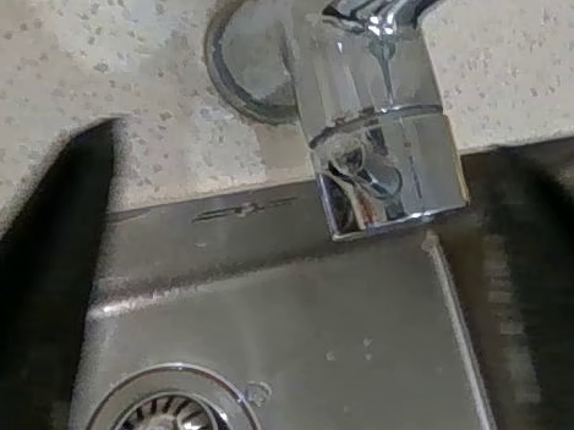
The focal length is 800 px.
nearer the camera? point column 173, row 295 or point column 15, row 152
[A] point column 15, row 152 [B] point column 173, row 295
A
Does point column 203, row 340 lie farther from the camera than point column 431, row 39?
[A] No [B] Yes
B
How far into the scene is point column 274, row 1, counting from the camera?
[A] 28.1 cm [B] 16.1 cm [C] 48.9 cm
A
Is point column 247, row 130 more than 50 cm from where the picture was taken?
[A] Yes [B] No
B
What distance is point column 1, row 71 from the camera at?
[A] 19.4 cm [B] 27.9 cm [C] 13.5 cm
B
